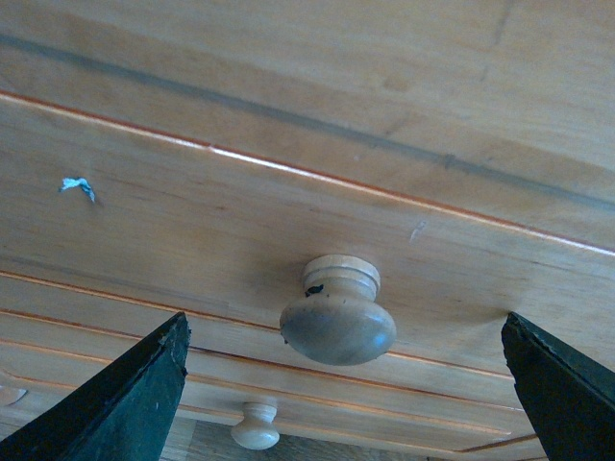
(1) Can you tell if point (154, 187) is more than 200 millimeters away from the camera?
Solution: no
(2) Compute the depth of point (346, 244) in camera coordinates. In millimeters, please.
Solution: The depth of point (346, 244) is 83 millimeters.
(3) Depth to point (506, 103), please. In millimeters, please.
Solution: From the viewpoint of this photo, point (506, 103) is 54 millimeters away.
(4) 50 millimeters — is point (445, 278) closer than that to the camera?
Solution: no
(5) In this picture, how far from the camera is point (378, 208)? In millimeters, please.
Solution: In camera coordinates, point (378, 208) has a depth of 73 millimeters.
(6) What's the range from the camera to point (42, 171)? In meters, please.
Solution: From the lens, point (42, 171) is about 0.074 meters away.
